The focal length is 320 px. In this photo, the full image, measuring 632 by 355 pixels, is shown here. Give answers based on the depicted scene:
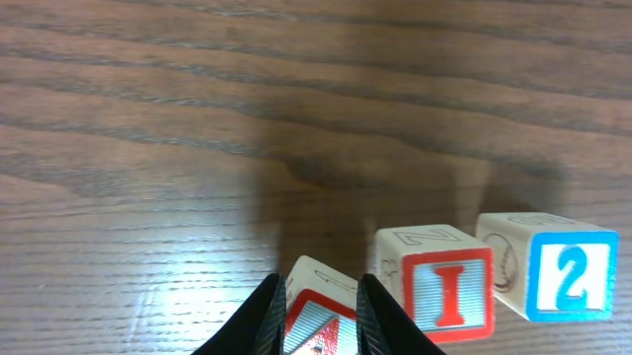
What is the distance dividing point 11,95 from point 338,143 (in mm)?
116

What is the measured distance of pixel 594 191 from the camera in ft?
0.430

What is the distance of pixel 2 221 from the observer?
11.4 cm

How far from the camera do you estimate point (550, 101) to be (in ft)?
0.413

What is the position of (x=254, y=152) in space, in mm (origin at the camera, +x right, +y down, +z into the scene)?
(-24, -10, 119)

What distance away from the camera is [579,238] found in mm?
99

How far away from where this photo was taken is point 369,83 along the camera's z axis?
12.0 centimetres

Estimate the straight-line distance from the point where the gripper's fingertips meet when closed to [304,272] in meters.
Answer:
0.017

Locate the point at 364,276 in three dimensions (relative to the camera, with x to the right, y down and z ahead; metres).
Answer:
(0.013, 0.028, 0.091)

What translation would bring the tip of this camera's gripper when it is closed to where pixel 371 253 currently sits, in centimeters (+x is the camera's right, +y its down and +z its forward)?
(2.2, -0.4, 3.0)

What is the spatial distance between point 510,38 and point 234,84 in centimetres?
10.6

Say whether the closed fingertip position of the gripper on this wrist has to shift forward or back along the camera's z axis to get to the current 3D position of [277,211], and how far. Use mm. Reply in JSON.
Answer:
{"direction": "forward", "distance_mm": 26}

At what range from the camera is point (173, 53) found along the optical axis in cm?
11.3

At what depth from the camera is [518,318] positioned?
0.133m

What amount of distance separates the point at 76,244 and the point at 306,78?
104 mm

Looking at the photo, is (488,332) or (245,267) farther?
(245,267)

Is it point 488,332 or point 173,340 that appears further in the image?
point 173,340

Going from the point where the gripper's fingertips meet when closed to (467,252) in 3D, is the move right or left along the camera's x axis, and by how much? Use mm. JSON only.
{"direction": "right", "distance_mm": 46}

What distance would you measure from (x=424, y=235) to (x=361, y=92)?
57 mm

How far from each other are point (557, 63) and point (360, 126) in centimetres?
8.2

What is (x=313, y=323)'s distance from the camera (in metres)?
0.100

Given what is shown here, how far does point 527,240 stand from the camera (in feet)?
0.326

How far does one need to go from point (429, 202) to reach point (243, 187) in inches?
2.83

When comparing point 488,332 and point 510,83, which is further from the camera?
point 510,83

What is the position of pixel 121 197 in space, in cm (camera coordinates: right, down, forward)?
(-7.2, 0.7, 11.6)
